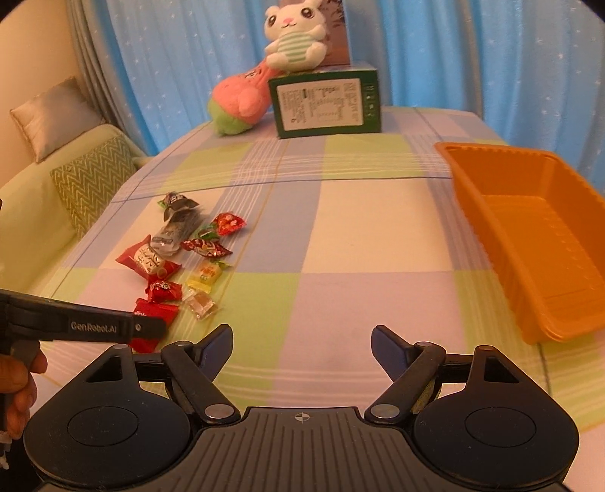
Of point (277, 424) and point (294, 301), point (294, 301) is lower.
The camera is 7.8 in above the table.
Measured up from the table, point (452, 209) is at 0.0 in.
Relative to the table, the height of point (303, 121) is 1.2 in.
